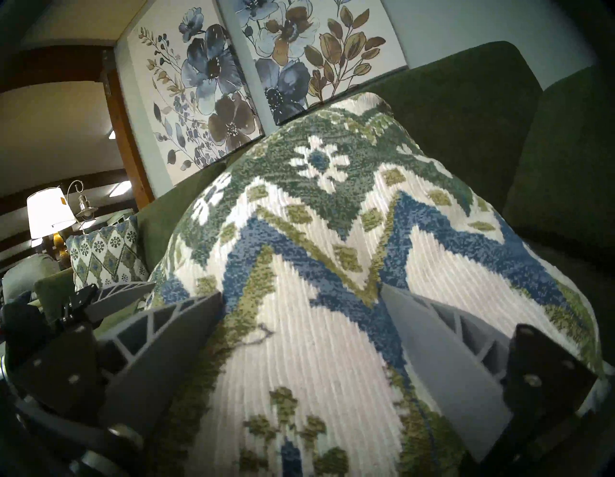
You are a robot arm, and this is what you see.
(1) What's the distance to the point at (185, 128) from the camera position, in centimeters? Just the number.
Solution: 131.4
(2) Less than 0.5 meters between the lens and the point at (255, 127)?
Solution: nope
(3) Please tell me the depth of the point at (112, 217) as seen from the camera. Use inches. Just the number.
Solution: 237.0
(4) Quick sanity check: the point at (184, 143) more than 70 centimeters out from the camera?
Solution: yep
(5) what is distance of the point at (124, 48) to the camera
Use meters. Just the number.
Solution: 1.386
